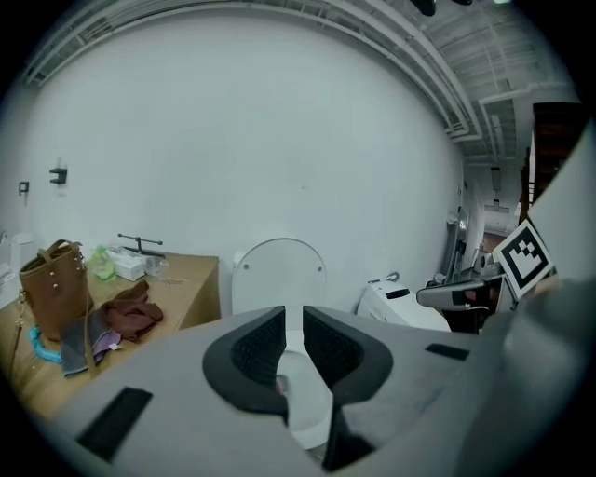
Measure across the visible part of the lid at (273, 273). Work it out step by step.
Real size ≈ 34.2 cm
Opposite edges: (233, 278), (324, 268)
Apparent size = √((324 - 233)² + (278 - 268)²) = 92 px
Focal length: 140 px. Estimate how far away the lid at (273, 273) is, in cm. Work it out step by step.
Distance = focal length · real size / apparent size = 140 · 34.2 / 92 = 52.0 cm
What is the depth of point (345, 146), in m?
0.720
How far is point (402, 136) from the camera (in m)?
0.841
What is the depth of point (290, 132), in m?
0.618
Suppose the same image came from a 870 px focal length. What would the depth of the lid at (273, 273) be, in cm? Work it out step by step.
Distance = focal length · real size / apparent size = 870 · 34.2 / 92 = 323.4 cm
